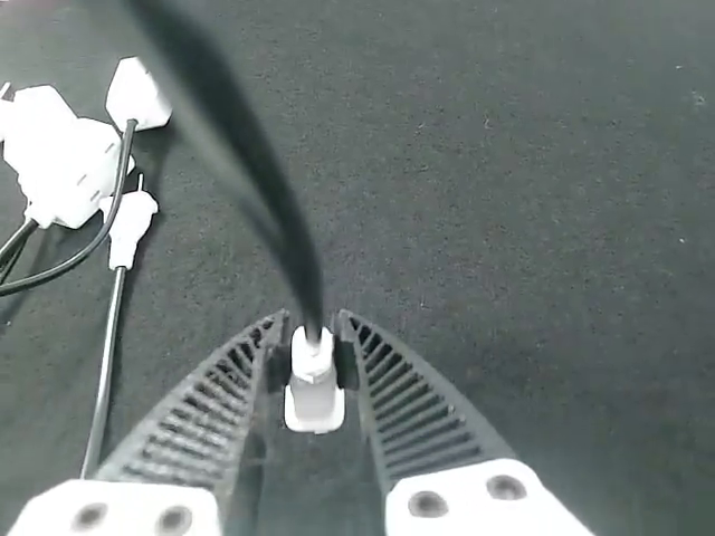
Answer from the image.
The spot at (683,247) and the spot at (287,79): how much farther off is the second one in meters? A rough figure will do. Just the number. 0.09
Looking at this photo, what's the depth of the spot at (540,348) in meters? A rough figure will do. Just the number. 0.18
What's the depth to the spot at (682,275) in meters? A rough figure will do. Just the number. 0.19
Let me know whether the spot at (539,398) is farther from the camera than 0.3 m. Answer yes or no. No
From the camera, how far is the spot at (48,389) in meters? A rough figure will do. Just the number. 0.20
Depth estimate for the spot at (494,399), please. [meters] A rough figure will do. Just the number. 0.17
